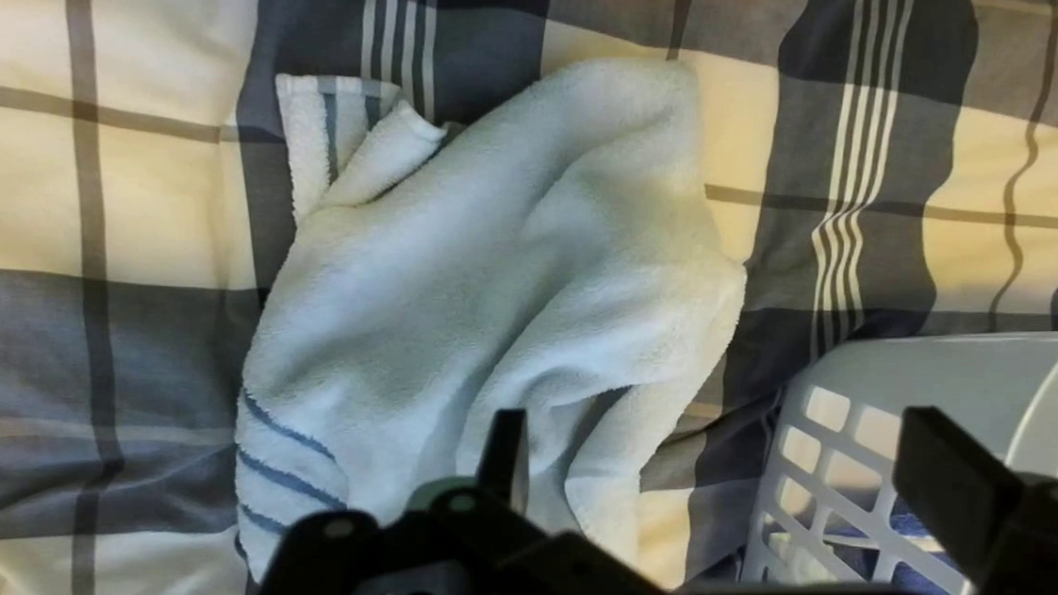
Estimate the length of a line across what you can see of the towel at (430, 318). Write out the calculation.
Real size ≈ 25.2 cm
Edges: (260, 324), (739, 309)
Size in pixels = sqrt((739 - 260)^2 + (324 - 309)^2) = 479 px
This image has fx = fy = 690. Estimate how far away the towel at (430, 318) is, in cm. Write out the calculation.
Depth = focal length * real size / size in pixels = 690 * 25.2 / 479 = 36.3 cm
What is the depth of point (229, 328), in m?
0.352
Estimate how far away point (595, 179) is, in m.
0.361
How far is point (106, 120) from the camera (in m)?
0.319
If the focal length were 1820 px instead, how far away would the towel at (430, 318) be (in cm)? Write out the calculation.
Depth = focal length * real size / size in pixels = 1820 * 25.2 / 479 = 95.7 cm
